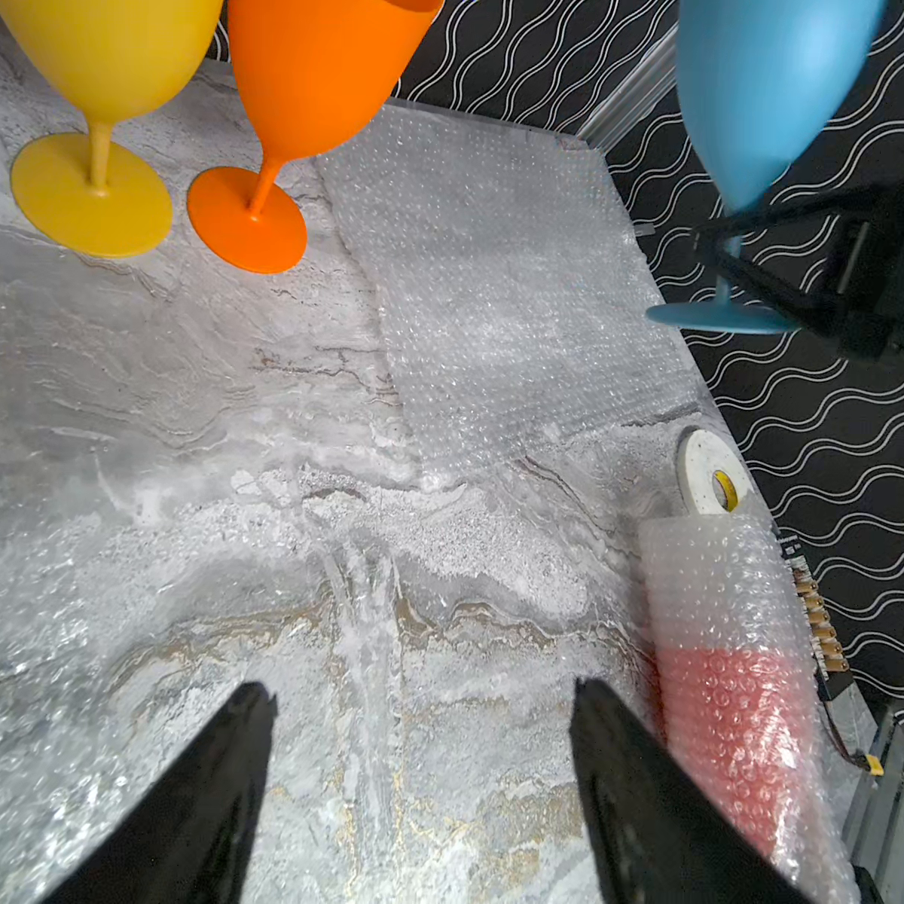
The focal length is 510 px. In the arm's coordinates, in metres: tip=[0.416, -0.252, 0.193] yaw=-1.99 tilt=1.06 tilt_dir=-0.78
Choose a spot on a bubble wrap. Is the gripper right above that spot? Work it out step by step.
Bubble wrap: pixel (511, 274)
Spot straight below the gripper: (219, 719)
Error right in the picture ≈ 0.188 m
Error up in the picture ≈ 0.333 m
Picture right, in the arm's axes = (cos(yaw), sin(yaw)) = (cos(-1.99), sin(-1.99)) = (-0.407, -0.913)
Picture up, in the arm's axes = (-sin(yaw), cos(yaw)) = (0.913, -0.407)
Move = error right × picture right + error up × picture up = 0.188 × (-0.407, -0.913) + 0.333 × (0.913, -0.407) = (0.228, -0.307) m
Goal = tip + move = (0.416, -0.252) + (0.228, -0.307) = (0.644, -0.559) m
Distance to move = √(0.228² + (-0.307)²) = 0.382 m
Lined up (within 0.02 m)? 0.382 ≥ 0.02, so no
